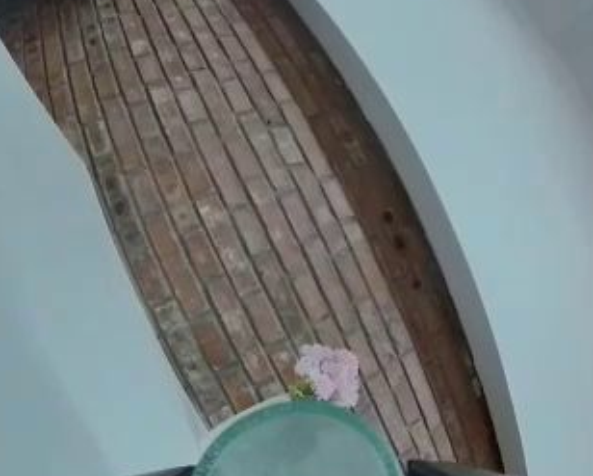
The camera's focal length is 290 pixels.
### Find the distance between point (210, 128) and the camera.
28.3 inches.

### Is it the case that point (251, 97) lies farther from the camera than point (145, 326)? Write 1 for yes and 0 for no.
1

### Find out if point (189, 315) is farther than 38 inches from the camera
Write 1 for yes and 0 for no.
0

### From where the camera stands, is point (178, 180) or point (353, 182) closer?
Point (178, 180).

